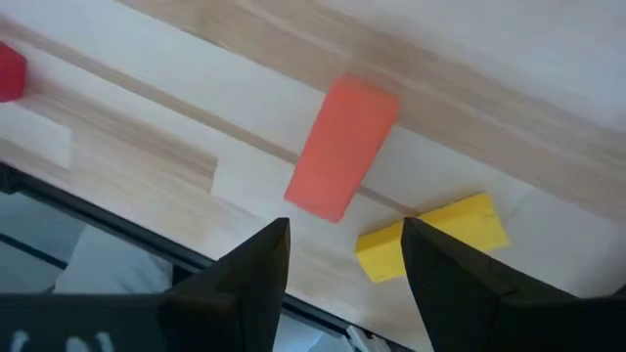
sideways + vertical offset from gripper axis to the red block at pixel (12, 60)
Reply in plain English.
Move 17.4 cm left and 5.6 cm up.
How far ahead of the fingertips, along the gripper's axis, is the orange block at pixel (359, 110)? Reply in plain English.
The orange block at pixel (359, 110): 3.4 cm.
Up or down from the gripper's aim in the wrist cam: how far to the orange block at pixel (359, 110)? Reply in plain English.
Looks like 3.7 cm up.
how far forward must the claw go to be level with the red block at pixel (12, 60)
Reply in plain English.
8.4 cm in the pointing direction.
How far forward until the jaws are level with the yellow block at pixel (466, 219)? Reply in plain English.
It's 5.0 cm.
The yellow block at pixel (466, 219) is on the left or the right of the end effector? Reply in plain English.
Right, no doubt.
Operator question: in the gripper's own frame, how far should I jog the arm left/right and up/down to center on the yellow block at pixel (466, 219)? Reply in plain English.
Go 6.7 cm right and 2.1 cm down.
